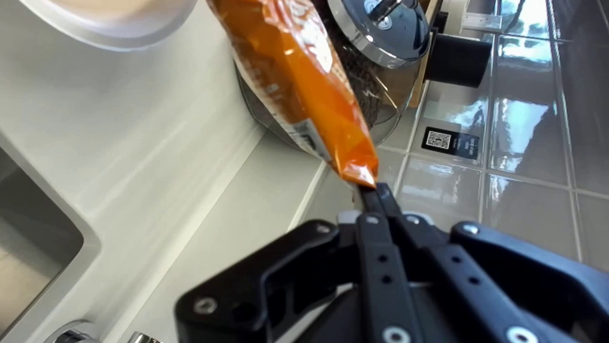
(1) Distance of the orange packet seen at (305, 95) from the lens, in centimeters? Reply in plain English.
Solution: The camera is separated from the orange packet seen at (305, 95) by 13.5 cm.
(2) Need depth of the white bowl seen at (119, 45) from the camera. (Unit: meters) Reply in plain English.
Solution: Seen from the camera, the white bowl seen at (119, 45) lies at a depth of 0.188 m.
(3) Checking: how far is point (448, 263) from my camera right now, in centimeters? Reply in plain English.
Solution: The camera is separated from point (448, 263) by 9.5 cm.
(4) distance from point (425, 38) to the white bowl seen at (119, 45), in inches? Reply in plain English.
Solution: Point (425, 38) and the white bowl seen at (119, 45) are 12.1 in apart.
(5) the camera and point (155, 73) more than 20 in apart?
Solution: no
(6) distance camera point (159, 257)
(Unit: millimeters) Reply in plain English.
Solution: Point (159, 257) is at a depth of 364 mm.
